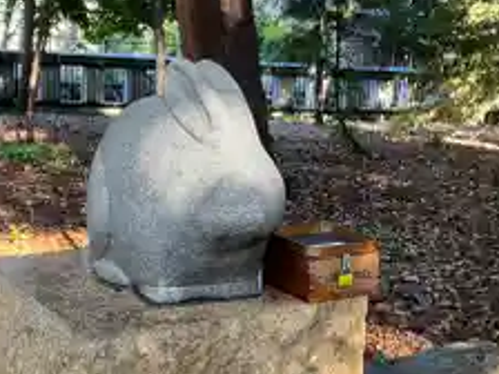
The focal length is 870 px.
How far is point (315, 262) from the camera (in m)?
2.121
